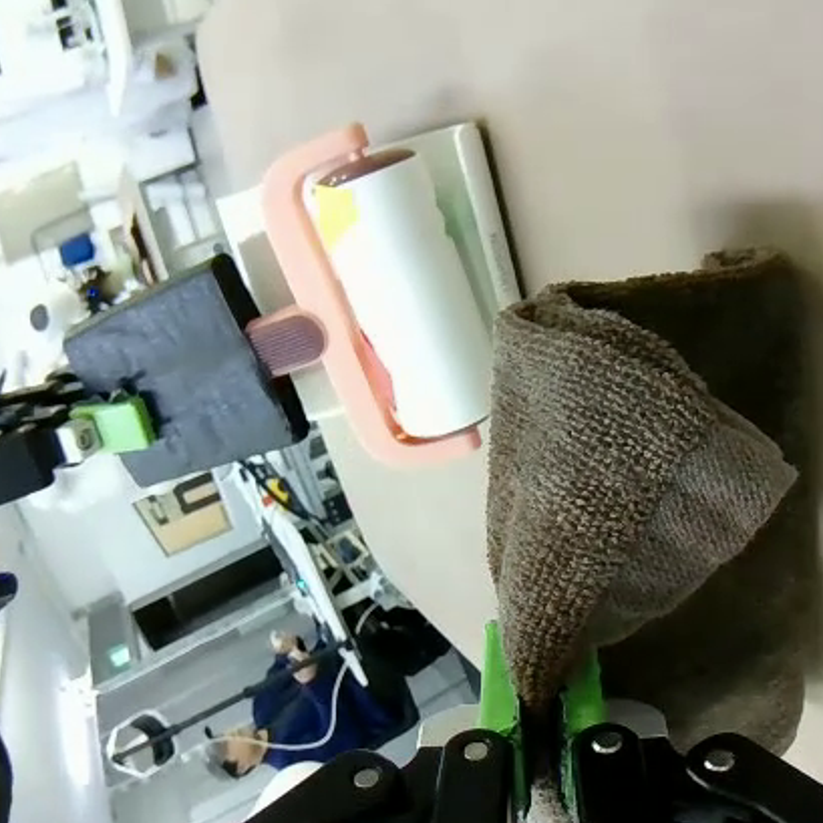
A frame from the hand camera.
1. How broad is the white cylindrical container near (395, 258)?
Around 4.5 cm across.
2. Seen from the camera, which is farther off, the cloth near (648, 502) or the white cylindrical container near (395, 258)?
The white cylindrical container is the more distant one.
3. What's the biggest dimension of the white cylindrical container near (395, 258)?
around 11.3 cm
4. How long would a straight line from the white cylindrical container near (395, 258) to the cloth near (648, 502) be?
My estimate is 17.7 cm.
